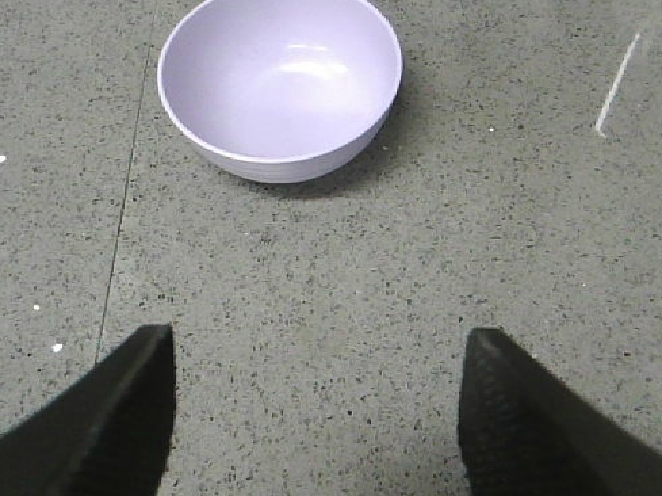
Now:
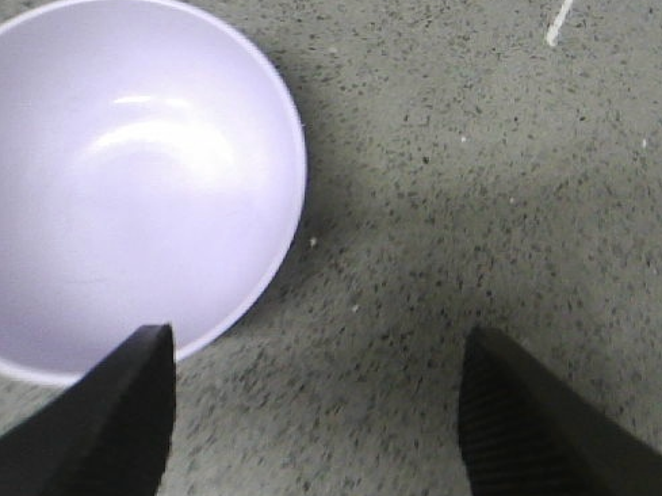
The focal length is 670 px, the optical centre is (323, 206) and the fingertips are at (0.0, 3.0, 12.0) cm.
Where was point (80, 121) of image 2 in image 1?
[266, 54]
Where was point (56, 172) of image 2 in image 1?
[245, 82]
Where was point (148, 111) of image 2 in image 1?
[308, 55]
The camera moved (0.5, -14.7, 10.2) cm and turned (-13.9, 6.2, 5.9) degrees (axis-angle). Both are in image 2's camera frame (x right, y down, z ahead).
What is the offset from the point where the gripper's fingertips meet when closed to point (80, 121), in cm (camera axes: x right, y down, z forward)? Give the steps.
Match in image 1: (266, 54)
Lens distortion: small
Without the rotation = (266, 54) rotated by (13.9, -6.2, -5.9) degrees = (157, -123)
Disparity in y = -123 − 121 = -244 px
Pixels from centre = -123 − 206 = -329 px
Depth = (focal length × move down − pixels from centre × move ahead) ÷ disparity = (670 × (-14.7) − (-329) × 10.2) ÷ (-244) = (-9849 − (-3355.8)) ÷ (-244) = -6493.2 ÷ (-244) = 26.6 cm
Right of the camera = (x − centre x) × depth ÷ focal length = (80 − 323) × 26.6 ÷ 670 = -9.6 cm
Down from the camera = (y − centre y) × depth ÷ focal length = (121 − 206) × 26.6 ÷ 670 = -3.4 cm
From the fingertips = (right, down, depth) − fingertips = (-9.6, -3.4, 26.6) − (0.0, 3.0, 12.0) = (-9.6, -6.4, 14.6) cm
Between the fingers? no
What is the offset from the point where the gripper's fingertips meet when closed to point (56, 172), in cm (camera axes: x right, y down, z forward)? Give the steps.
Match in image 1: (245, 82)
Lens distortion: small
Without the rotation = (245, 82) rotated by (13.9, -6.2, -5.9) degrees = (138, -88)
Disparity in y = -88 − 172 = -260 px
Pixels from centre = -88 − 206 = -294 px
Depth = (focal length × move down − pixels from centre × move ahead) ÷ disparity = (670 × (-14.7) − (-294) × 10.2) ÷ (-260) = (-9849 − (-2998.8)) ÷ (-260) = -6850.2 ÷ (-260) = 26.3 cm
Right of the camera = (x − centre x) × depth ÷ focal length = (56 − 323) × 26.3 ÷ 670 = -10.5 cm
Down from the camera = (y − centre y) × depth ÷ focal length = (172 − 206) × 26.3 ÷ 670 = -1.3 cm
From the fingertips = (right, down, depth) − fingertips = (-10.5, -1.3, 26.3) − (0.0, 3.0, 12.0) = (-10.5, -4.3, 14.3) cm
Between the fingers? no
